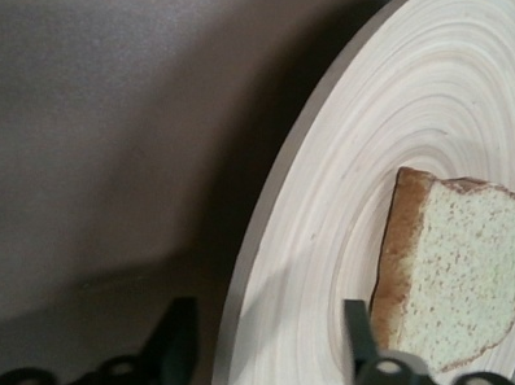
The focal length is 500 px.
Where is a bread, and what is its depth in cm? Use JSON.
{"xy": [465, 272], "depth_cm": 28.7}
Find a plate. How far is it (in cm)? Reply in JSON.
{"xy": [452, 97], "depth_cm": 26.6}
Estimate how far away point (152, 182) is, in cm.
16.4
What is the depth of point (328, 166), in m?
0.188
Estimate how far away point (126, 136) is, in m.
0.154
